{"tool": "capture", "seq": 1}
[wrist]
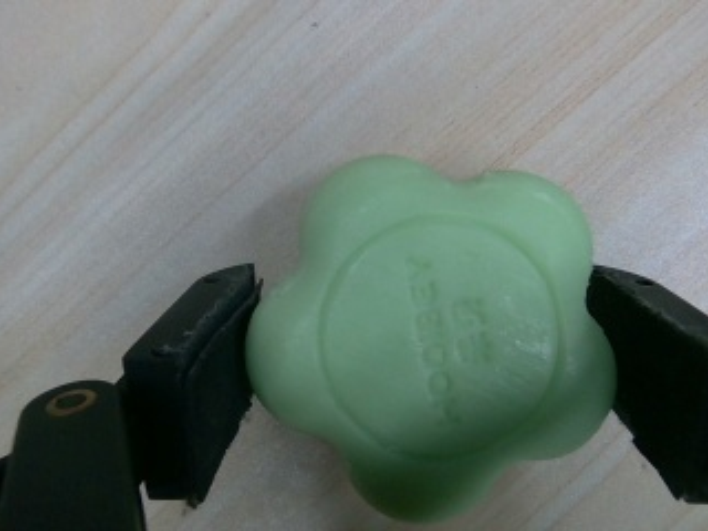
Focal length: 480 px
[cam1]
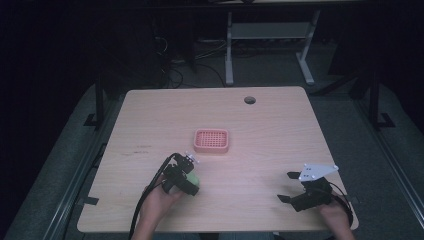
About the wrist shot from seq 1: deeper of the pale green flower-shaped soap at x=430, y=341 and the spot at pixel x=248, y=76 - The spot at pixel x=248, y=76
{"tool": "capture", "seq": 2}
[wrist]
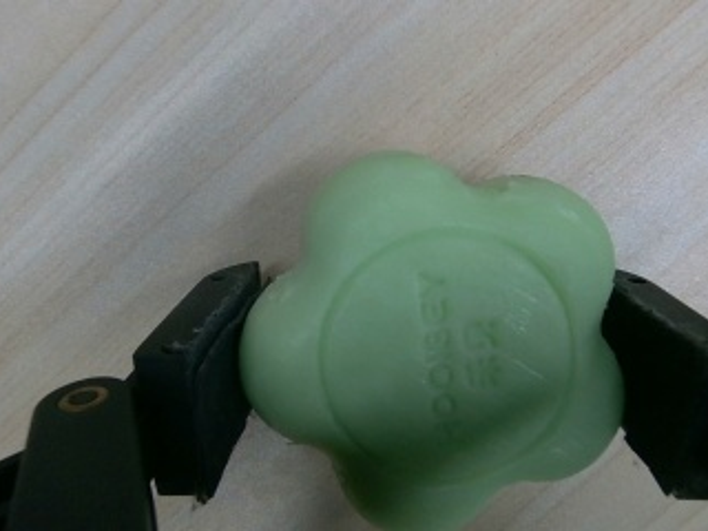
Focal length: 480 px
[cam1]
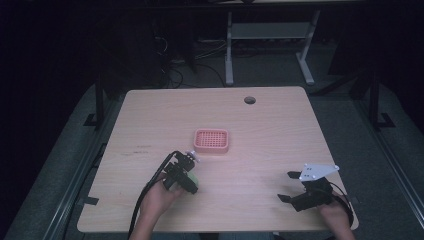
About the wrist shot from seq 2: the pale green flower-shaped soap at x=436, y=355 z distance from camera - 70 mm
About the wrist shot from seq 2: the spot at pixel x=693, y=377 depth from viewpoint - 64 mm
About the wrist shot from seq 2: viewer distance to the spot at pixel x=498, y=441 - 72 mm
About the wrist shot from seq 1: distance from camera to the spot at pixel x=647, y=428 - 75 mm
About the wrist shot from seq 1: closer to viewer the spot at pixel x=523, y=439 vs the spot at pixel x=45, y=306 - The spot at pixel x=523, y=439
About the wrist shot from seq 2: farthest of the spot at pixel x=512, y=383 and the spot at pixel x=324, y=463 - The spot at pixel x=324, y=463
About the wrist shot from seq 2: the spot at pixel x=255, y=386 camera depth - 74 mm
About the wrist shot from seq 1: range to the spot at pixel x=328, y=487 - 113 mm
